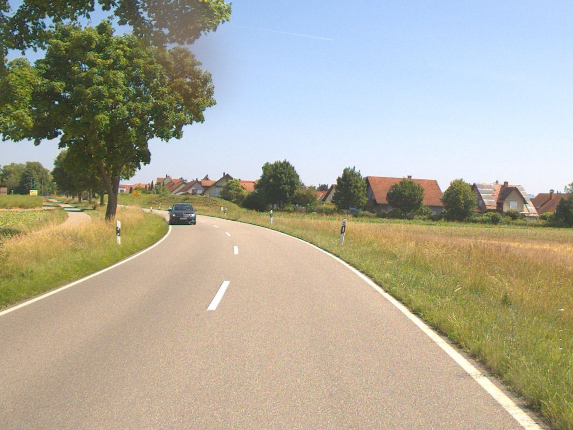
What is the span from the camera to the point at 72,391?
242 inches

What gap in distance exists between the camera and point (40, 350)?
770cm

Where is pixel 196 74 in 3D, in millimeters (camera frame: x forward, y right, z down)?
(39037, -4745, -7119)

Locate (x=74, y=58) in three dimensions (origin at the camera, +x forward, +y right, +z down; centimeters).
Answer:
(3771, -1082, -761)

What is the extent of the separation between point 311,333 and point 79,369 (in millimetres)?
2890

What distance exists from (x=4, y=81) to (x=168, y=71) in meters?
26.5

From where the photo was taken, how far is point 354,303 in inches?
447

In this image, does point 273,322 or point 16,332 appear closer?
point 16,332

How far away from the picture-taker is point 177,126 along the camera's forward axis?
3995cm

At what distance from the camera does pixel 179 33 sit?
1501 centimetres

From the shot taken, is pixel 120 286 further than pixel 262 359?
Yes

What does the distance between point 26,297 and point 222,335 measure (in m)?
4.84

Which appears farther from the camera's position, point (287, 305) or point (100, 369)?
point (287, 305)

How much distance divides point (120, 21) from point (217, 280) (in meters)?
5.27

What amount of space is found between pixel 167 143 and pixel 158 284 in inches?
924

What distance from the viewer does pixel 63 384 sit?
6392 mm

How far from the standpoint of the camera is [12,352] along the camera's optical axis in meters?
7.68

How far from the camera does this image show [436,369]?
22.5 ft

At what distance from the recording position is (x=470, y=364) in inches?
278

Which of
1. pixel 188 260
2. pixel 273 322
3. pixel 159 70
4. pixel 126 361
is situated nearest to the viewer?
pixel 126 361

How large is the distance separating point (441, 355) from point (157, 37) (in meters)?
9.58

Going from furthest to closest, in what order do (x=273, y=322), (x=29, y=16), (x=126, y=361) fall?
(x=29, y=16)
(x=273, y=322)
(x=126, y=361)

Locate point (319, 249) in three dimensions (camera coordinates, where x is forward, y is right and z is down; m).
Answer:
(24.04, 1.07, 1.10)
